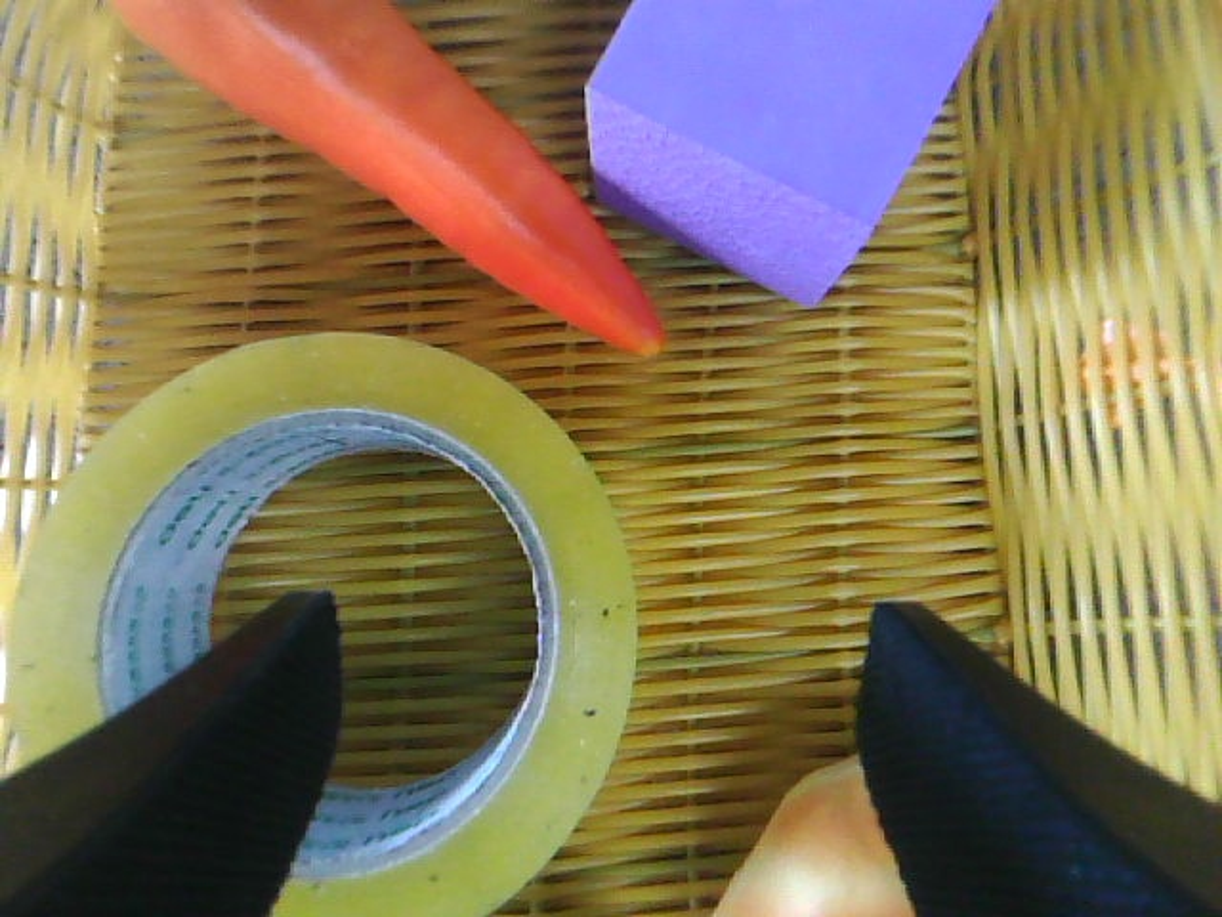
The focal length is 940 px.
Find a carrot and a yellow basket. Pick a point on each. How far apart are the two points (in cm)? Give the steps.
Carrot: at (337, 75), depth ≈ 19.2 cm
Yellow basket: at (978, 438), depth ≈ 22.9 cm
Offset in the image plane ≈ 16.3 cm
Depth offset = 22.9 − 19.2 = 3.7 cm
Distance = √(offset in the image plane² + depth offset²) = √(16.3² + 3.7²) = 16.7 cm
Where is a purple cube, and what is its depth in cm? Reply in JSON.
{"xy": [760, 125], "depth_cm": 17.3}
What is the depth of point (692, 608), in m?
0.221
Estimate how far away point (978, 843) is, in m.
0.087
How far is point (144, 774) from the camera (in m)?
0.073
